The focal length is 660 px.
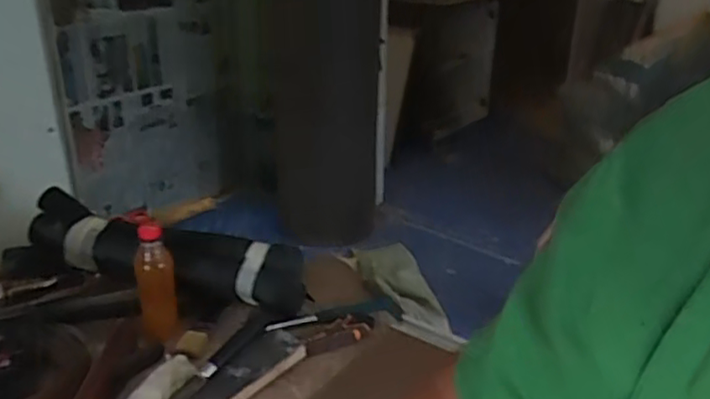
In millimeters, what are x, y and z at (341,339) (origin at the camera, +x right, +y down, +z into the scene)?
(-18, 198, 931)

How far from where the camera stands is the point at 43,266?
1.040 metres

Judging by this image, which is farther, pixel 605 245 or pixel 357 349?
pixel 357 349

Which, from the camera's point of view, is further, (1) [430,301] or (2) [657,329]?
(1) [430,301]

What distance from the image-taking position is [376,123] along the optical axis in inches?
97.95

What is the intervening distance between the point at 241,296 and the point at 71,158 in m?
1.789

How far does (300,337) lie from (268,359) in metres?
0.064

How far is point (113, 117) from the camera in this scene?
2.572m

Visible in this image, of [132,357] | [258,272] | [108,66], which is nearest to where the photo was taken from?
[132,357]

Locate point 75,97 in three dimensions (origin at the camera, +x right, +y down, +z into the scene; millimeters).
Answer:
(-1059, -386, 2490)

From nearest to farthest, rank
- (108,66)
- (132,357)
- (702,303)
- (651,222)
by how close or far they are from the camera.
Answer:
(702,303) → (651,222) → (132,357) → (108,66)

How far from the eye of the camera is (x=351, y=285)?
1.510m

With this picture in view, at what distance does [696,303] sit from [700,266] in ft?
0.040

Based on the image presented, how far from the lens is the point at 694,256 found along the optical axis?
215 millimetres

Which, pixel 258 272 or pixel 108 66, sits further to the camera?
pixel 108 66

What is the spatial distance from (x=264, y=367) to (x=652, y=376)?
0.684 m

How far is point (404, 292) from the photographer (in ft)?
4.720

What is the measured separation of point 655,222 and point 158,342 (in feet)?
2.662

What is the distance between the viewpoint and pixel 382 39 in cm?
233.7

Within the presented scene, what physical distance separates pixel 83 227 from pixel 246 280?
26.5 cm

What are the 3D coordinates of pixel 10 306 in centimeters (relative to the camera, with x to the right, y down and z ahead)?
(-53.5, 16.6, 102.2)

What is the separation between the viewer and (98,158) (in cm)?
255.1

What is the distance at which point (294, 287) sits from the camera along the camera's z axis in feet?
3.411
